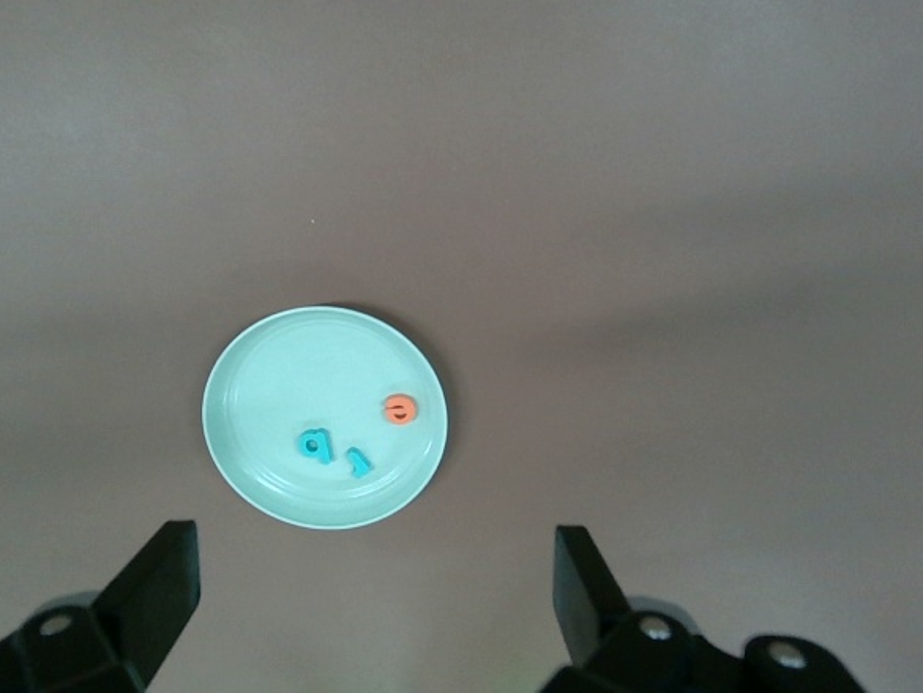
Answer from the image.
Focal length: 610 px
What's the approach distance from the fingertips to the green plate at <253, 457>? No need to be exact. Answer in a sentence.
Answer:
For the fingertips to be even with the green plate at <253, 457>, the arm must advance 35 centimeters.
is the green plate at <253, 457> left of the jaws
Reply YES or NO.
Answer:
YES
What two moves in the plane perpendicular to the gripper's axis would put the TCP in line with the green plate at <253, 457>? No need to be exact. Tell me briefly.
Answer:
You'd move 13 centimeters left and 10 centimeters down.
